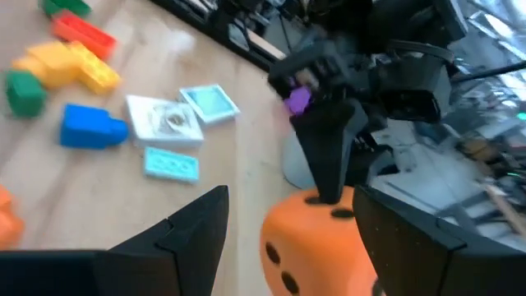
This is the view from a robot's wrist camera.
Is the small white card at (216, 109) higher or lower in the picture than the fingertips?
higher
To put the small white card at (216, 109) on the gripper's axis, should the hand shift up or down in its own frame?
down
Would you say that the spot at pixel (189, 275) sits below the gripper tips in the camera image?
yes
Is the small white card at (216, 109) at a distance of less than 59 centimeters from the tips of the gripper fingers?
yes
